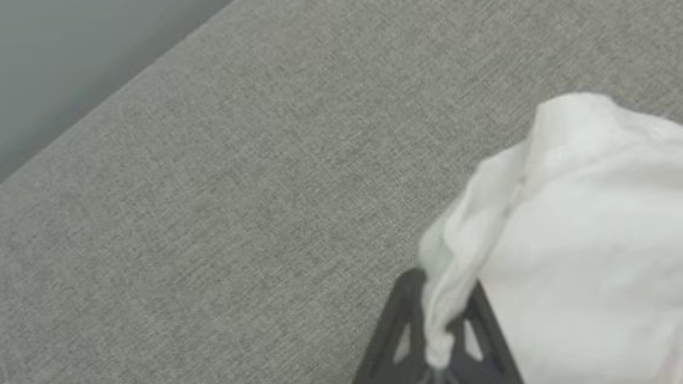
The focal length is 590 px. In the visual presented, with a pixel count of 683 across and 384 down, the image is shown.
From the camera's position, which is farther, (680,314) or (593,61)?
(593,61)

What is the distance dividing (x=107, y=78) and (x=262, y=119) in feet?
1.01

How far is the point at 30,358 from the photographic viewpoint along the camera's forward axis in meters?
0.21

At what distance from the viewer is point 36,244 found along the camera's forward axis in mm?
237

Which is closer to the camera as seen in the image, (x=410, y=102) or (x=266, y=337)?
(x=266, y=337)

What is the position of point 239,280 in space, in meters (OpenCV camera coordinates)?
(-0.034, 0.030, 0.204)

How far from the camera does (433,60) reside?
0.728 ft

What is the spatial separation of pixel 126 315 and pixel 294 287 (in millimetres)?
62

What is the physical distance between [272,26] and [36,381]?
162mm

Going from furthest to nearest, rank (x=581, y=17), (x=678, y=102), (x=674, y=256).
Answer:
(x=581, y=17), (x=678, y=102), (x=674, y=256)

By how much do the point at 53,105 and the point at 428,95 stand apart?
1.223 feet

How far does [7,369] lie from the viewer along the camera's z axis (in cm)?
21.5

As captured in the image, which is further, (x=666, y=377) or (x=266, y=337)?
(x=266, y=337)

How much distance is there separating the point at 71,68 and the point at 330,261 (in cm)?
35.6

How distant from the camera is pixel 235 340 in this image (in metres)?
0.20

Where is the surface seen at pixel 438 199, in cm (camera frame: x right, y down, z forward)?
(3.3, 0.2, 19.7)

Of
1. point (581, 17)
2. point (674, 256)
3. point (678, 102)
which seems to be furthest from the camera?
point (581, 17)

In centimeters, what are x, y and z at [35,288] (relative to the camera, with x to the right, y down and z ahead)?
(-11.2, 3.6, 22.7)

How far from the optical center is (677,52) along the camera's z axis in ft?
0.65

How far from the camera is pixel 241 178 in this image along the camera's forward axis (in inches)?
8.73

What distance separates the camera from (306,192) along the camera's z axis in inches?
8.33

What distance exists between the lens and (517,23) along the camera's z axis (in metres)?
0.22

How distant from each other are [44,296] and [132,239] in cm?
3.8
